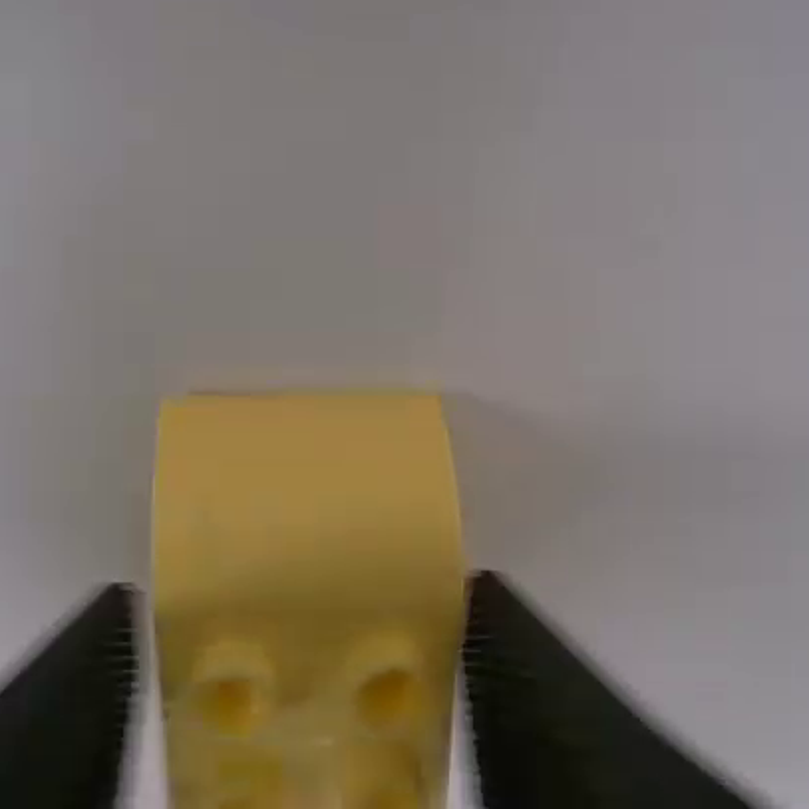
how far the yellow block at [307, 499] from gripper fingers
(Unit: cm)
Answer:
approx 2.5 centimeters
